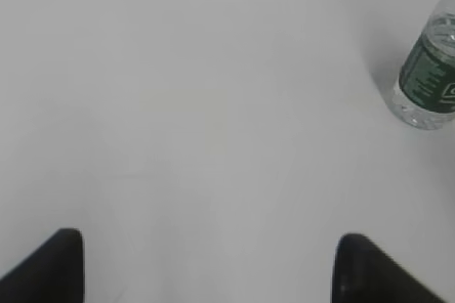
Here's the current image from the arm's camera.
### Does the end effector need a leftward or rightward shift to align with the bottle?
right

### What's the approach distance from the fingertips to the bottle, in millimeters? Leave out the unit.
241

